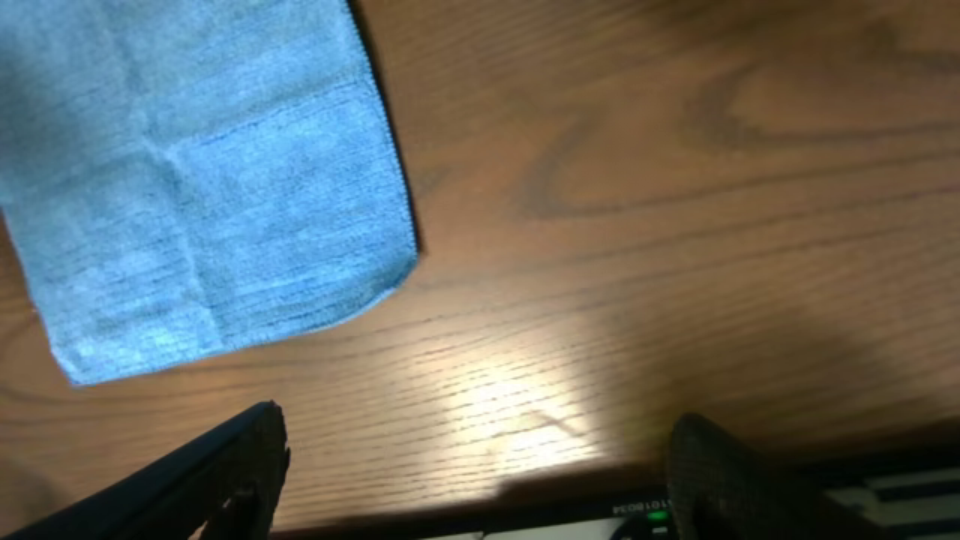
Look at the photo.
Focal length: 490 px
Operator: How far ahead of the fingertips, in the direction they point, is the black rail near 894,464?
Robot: 0.096 meters
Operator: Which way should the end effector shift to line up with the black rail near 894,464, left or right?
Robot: right
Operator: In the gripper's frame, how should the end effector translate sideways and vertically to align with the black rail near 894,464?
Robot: 0.194 meters to the right; 0.105 meters down
